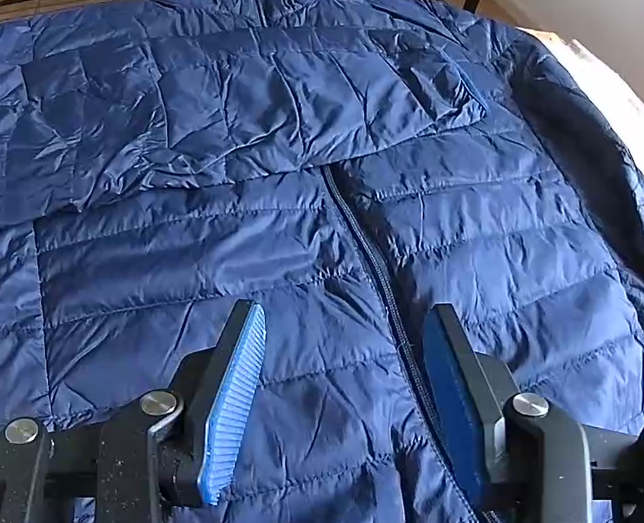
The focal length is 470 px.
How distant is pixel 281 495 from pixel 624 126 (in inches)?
24.16

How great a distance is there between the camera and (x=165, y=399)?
0.266 ft

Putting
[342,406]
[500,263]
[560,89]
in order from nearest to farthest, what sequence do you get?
[342,406], [500,263], [560,89]

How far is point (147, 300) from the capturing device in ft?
0.876

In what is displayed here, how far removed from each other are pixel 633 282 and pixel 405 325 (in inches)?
8.42

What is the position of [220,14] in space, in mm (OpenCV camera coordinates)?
(-111, -259, 443)

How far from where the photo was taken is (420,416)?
263 millimetres

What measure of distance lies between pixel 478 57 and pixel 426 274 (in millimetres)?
324

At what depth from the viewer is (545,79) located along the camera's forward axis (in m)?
0.437

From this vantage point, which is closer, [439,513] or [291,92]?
[439,513]

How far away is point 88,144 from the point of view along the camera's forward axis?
30.5cm

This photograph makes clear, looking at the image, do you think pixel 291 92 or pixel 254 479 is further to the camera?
pixel 291 92

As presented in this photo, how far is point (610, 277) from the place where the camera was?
0.329 meters

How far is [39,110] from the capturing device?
0.315m

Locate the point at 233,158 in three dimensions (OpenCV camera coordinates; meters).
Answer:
(-0.064, -0.073, 0.329)

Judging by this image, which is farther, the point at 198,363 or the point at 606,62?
the point at 606,62

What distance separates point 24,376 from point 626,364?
0.391m

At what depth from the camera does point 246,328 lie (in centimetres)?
10.6

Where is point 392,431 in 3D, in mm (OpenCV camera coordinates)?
(39, 97, 254)

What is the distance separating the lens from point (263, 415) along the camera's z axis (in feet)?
0.809

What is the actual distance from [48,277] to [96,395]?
0.272 ft

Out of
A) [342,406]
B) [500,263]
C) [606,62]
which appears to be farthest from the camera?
[606,62]

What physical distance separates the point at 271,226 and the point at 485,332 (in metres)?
0.158
